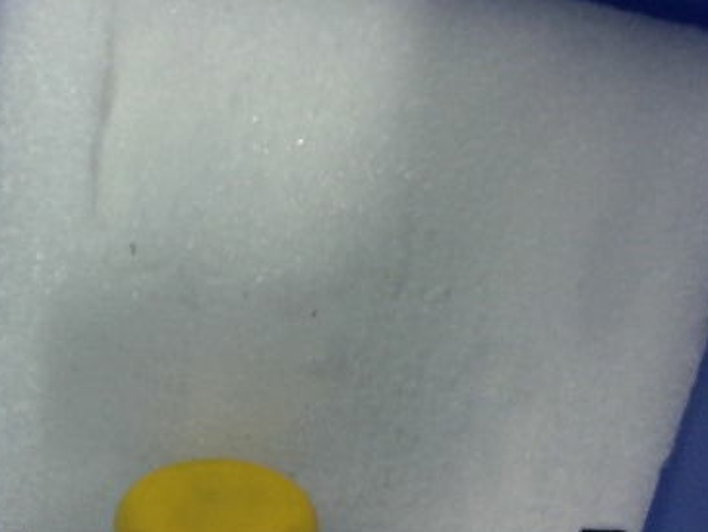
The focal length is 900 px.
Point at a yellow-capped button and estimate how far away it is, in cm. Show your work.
Location: (215, 521)
Opposite edges: (115, 523), (316, 523)
Size in pixels = 316 - 115 = 201 px
Actual size ≈ 3.8 cm
Depth = focal length × actual size / size in pixels = 900 × 3.8 / 201 = 17.0 cm
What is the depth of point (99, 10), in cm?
18.0
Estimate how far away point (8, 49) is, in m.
0.181
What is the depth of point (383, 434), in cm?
19.1
